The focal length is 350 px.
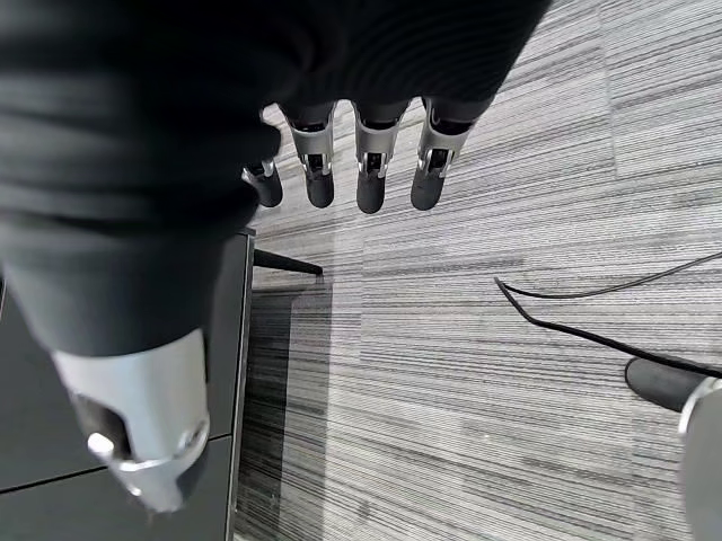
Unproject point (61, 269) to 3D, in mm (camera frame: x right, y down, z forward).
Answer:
(-39, -3, 50)

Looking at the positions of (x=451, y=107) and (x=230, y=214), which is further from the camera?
(x=451, y=107)

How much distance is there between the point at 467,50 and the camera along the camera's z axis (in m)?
0.07

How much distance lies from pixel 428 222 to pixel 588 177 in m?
0.26

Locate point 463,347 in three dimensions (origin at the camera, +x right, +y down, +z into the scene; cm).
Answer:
(21.0, 10.4, 62.4)

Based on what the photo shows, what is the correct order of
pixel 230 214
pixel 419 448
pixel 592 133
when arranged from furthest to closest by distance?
pixel 419 448 > pixel 592 133 > pixel 230 214

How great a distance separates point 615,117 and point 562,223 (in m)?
0.16

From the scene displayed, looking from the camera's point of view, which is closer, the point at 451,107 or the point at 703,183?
the point at 451,107

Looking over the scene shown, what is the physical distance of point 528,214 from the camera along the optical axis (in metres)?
0.58

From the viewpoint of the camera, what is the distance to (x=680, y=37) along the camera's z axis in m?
0.48

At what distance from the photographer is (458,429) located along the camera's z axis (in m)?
0.61

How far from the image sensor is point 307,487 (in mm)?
800

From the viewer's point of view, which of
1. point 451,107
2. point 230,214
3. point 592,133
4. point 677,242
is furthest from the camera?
point 592,133

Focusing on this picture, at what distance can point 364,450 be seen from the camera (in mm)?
728

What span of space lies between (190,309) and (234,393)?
1.967 feet

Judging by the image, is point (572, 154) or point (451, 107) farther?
point (572, 154)

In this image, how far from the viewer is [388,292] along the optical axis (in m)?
0.73

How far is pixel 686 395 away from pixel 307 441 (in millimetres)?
665

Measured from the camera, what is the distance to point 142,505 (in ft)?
1.59

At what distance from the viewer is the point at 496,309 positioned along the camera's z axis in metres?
0.59

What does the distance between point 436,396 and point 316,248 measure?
444 mm

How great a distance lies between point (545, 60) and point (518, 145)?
14.3cm

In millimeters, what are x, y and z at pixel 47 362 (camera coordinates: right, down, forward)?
(-340, 86, 414)
